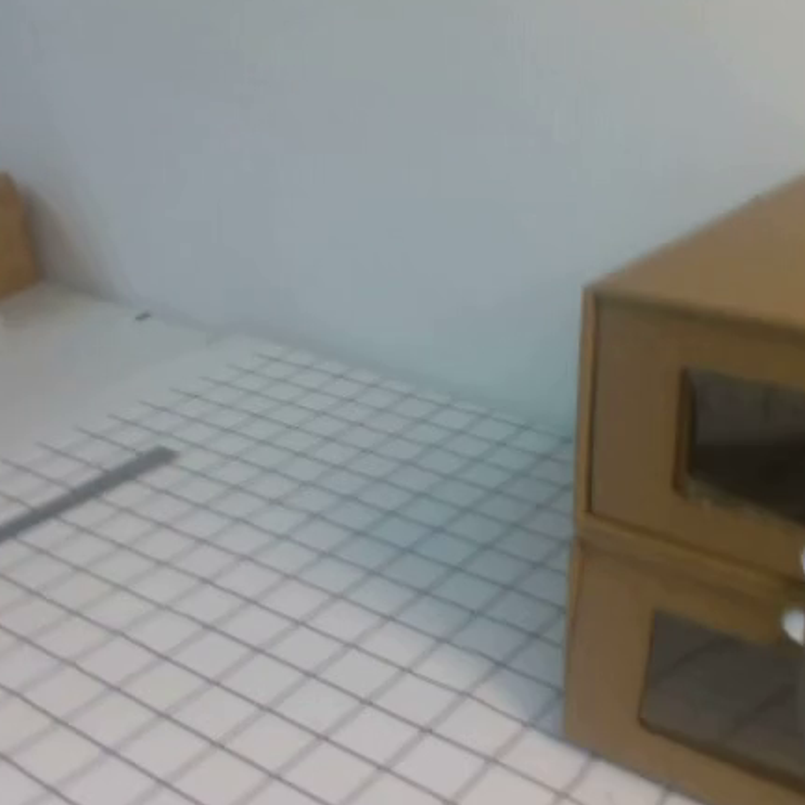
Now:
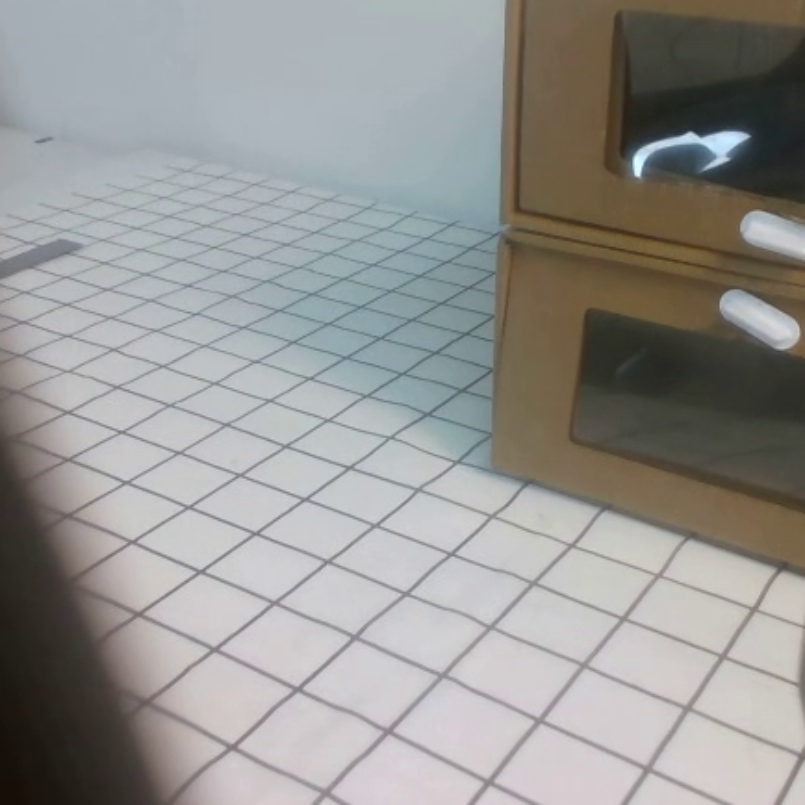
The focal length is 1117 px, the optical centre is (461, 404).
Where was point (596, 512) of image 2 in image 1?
[662, 795]
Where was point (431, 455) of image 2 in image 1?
[504, 716]
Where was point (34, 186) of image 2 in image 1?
[134, 378]
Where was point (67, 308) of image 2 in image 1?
[164, 530]
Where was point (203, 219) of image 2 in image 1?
[290, 419]
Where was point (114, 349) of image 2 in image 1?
[207, 580]
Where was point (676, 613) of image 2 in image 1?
out of view
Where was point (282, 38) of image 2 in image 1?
[368, 246]
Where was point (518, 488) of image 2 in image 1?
[587, 761]
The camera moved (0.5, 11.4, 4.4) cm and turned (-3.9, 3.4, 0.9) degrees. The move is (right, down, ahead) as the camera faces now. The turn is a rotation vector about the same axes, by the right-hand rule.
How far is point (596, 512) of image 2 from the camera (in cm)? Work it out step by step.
In image 1: (662, 795)
Lens distortion: small
Without the rotation = (662, 795) rotated by (3.9, -3.4, -0.9) degrees = (596, 706)
Shift in y = 706 − 512 = 194 px
Pixels from centre = 706 − 404 = 302 px
Depth = (focal length × move down − pixels from centre × move ahead) ÷ shift = (1117 × 11.4 − 302 × 4.4) ÷ 194 = (12733.8 − 1328.8) ÷ 194 = 11405 ÷ 194 = 58.8 cm
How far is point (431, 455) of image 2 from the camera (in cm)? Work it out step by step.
In image 1: (504, 716)
Lens distortion: small
Without the rotation = (504, 716) rotated by (3.9, -3.4, -0.9) degrees = (442, 635)
Shift in y = 635 − 455 = 180 px
Pixels from centre = 635 − 404 = 231 px
Depth = (focal length × move down − pixels from centre × move ahead) ÷ shift = (1117 × 11.4 − 231 × 4.4) ÷ 180 = (12733.8 − 1016.4) ÷ 180 = 11717.4 ÷ 180 = 65.1 cm
